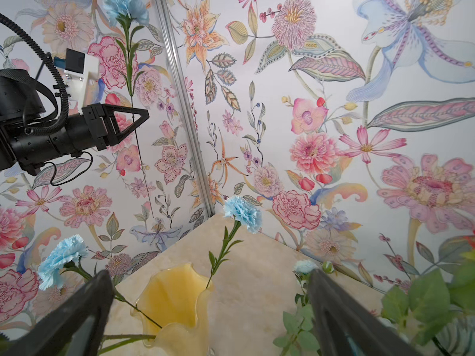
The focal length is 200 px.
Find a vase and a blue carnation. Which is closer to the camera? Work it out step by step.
Vase: at (175, 295), depth ≈ 42.1 cm
Blue carnation: at (70, 249), depth ≈ 29.7 cm
Comparison: 29.7 < 42.1
Closer to the camera: blue carnation
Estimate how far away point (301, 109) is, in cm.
49.3
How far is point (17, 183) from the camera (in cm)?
56.4
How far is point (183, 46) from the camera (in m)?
0.73
